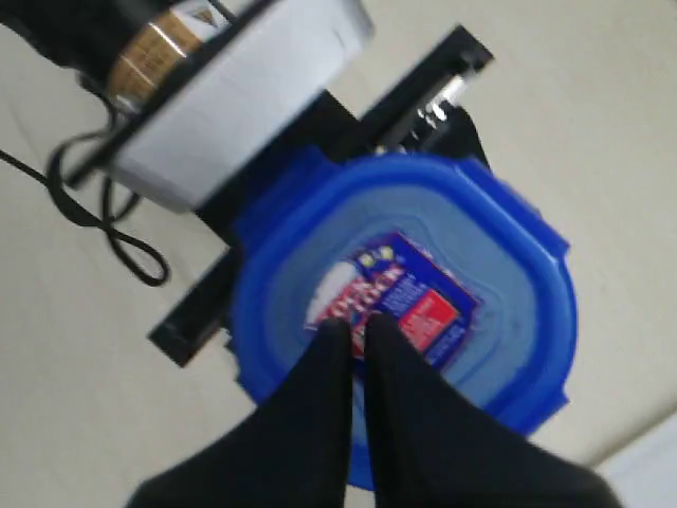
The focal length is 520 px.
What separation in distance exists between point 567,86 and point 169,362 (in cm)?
30.9

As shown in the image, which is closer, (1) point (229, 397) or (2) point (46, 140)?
(1) point (229, 397)

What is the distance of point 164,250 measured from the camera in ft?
1.105

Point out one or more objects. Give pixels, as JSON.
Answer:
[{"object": "lid", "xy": [508, 275]}, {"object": "red-blue sticker", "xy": [413, 302]}]

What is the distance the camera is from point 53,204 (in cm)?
34.9

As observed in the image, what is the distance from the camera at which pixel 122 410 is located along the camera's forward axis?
315 mm

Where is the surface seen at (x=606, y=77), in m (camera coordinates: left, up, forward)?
(-0.176, 0.102, 0.343)

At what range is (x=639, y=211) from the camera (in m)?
0.322

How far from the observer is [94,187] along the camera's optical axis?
1.151 feet

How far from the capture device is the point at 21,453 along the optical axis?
1.029ft

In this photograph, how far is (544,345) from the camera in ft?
0.422

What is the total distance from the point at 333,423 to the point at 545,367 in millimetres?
75

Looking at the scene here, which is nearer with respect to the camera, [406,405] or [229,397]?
[406,405]

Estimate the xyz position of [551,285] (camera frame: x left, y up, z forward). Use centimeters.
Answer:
(-5.2, -1.2, 12.6)

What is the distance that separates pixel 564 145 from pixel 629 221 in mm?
61

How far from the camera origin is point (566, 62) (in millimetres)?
348

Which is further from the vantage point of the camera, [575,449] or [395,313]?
[575,449]

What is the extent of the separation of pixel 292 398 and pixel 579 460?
27.4 cm
